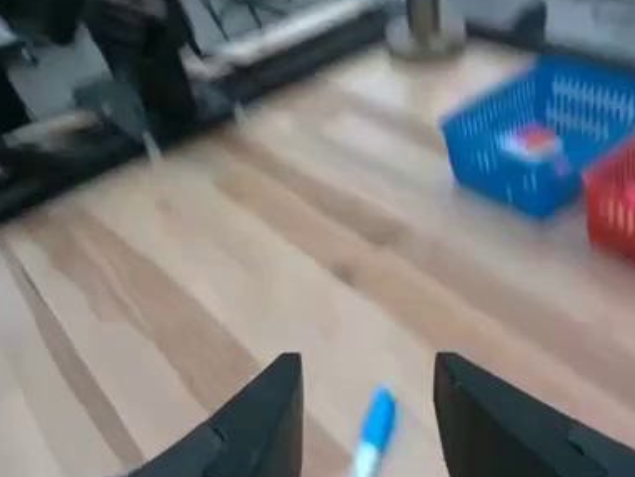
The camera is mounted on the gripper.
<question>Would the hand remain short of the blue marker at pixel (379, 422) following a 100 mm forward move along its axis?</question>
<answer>yes</answer>
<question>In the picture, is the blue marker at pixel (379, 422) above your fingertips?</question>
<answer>No.</answer>
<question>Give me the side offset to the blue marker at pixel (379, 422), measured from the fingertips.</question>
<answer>Centering the tool tip on the blue marker at pixel (379, 422) calls for a sideways translation of 25 mm to the right.</answer>
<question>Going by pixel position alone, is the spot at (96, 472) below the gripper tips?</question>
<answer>Yes.</answer>
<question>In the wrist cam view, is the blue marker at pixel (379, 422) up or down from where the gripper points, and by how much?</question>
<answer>In the eye-in-hand camera, the up/down gap between the gripper's aim and the blue marker at pixel (379, 422) is 130 mm down.</answer>
